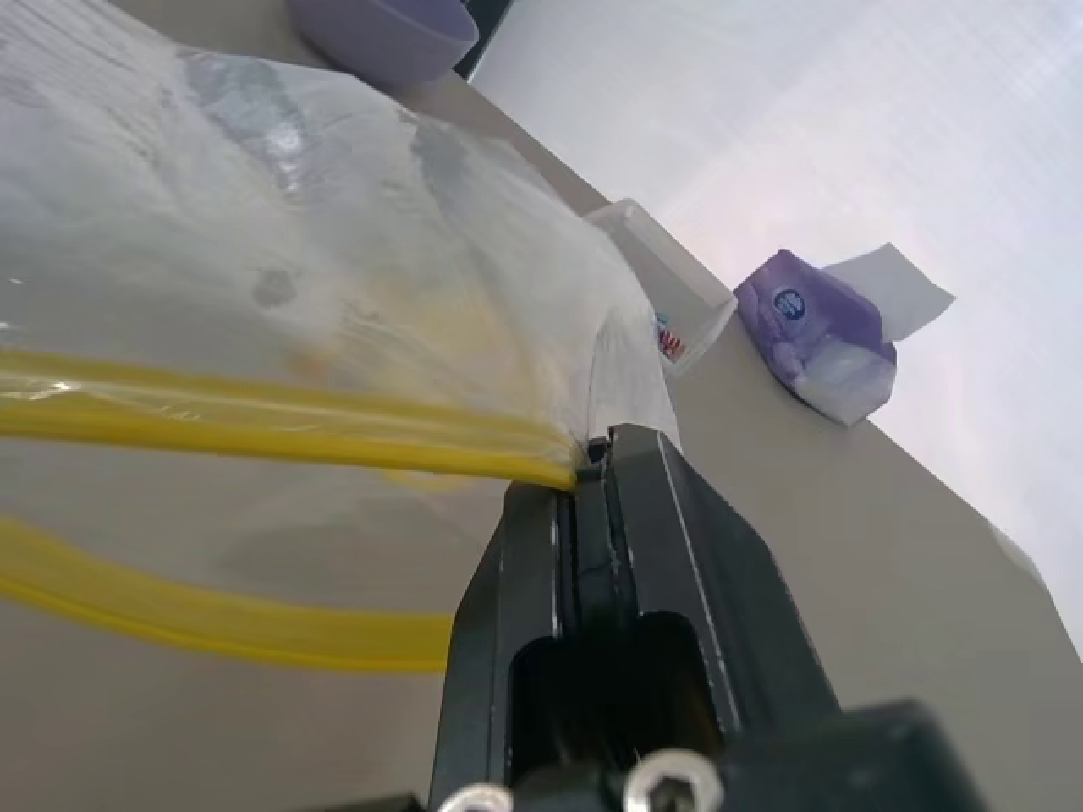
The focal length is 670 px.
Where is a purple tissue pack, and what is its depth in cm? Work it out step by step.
Location: (824, 329)
Edge pixels: (772, 259), (896, 365)
Size in the image = sqrt((896 - 772)^2 + (365 - 259)^2) = 163 px
Actual size: about 12.9 cm
Depth = focal length * actual size / size in the image = 670 * 12.9 / 163 = 53.0 cm
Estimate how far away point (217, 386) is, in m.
0.07
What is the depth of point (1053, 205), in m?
0.63
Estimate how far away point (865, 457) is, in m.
0.53
